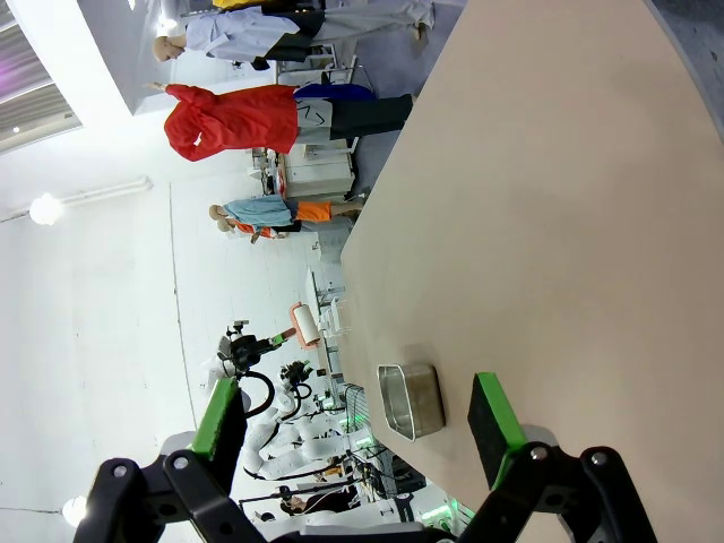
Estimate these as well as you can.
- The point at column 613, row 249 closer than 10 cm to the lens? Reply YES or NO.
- NO
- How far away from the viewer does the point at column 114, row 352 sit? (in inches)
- 155 in, roughly.
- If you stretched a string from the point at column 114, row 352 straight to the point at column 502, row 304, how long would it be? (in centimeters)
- Somewhere around 466 cm.
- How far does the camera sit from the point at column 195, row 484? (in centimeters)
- 8 cm.
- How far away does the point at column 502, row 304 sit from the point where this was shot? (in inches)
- Around 16 in.
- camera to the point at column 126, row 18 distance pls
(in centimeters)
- The point at column 126, row 18 sits about 251 cm away.
